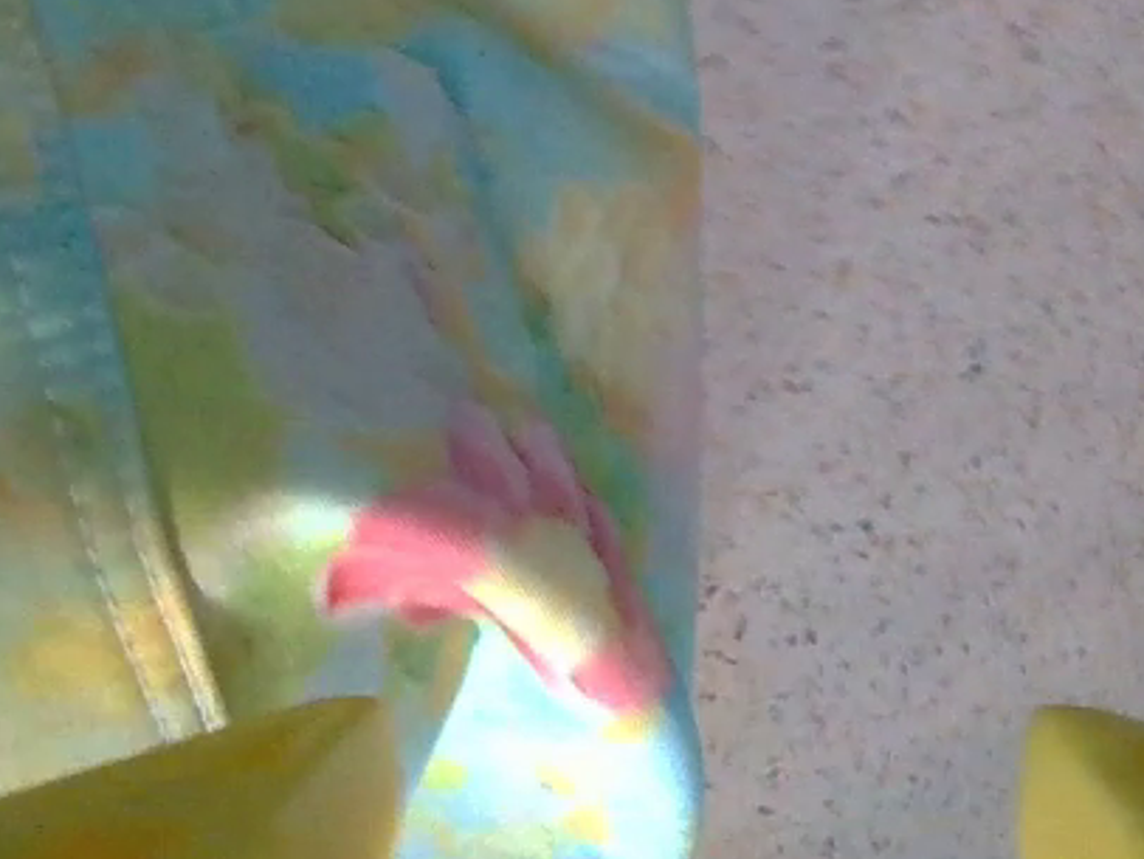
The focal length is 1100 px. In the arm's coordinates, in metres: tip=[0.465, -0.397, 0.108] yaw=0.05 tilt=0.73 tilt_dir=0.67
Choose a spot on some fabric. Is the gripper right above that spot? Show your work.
Fabric: pixel (246, 156)
Going straight down, the gripper lands at: (511, 645)
Gap right in the image ≈ -0.021 m
Gap up in the image ≈ 0.055 m
Image right, in the arm's axes = (cos(yaw), sin(yaw)) = (cos(0.05), sin(0.05)) = (0.999, 0.050)
Image up, in the arm's axes = (-sin(yaw), cos(yaw)) = (-0.050, 0.999)
Move = gap right · image right + gap up · image up = -0.021 · (0.999, 0.050) + 0.055 · (-0.050, 0.999) = (-0.024, 0.054) m
Goal = tip + move = (0.465, -0.397) + (-0.024, 0.054) = (0.441, -0.343) m
Distance to move = √((-0.024)² + 0.054²) = 0.059 m
Lined up (within 0.02 m)? 0.059 ≥ 0.02, so no
